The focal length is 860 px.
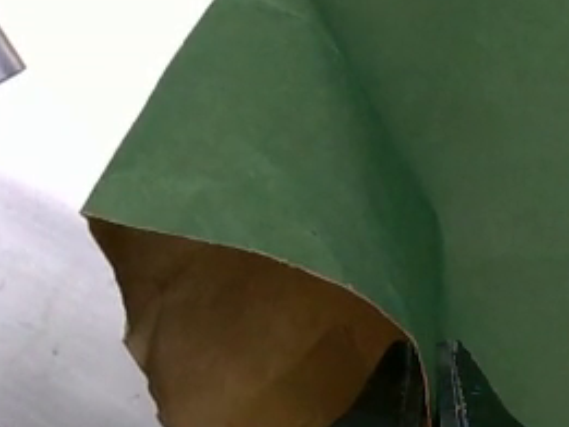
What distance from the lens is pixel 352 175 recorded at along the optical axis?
0.410ft

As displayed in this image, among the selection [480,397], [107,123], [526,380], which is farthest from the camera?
[107,123]

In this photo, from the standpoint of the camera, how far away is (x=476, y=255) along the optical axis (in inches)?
6.10

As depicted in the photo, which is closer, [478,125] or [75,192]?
[478,125]

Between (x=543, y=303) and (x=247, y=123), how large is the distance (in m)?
0.07

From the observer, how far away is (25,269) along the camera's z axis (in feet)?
1.09

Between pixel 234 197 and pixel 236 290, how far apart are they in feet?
0.11

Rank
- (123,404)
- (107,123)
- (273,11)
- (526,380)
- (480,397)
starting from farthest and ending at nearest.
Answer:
(107,123) > (123,404) > (526,380) > (273,11) > (480,397)

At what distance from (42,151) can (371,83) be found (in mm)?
219

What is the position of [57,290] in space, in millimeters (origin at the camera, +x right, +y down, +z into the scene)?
(-80, 28, 328)

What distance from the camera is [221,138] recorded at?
0.12 m

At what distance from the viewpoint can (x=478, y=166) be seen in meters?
0.16

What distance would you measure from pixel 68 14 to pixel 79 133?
0.05 metres

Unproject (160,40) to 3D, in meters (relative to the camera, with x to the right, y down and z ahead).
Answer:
(-0.046, -0.067, 0.344)

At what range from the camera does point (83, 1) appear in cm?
35.3

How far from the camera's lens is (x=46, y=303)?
12.90 inches

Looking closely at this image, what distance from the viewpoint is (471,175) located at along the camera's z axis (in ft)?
0.51

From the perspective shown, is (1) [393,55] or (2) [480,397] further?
(1) [393,55]

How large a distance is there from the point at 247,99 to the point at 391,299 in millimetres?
35

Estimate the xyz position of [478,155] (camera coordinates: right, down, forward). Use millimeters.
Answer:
(36, -11, 156)

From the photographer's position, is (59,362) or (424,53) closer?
(424,53)

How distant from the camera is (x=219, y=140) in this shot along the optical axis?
119mm
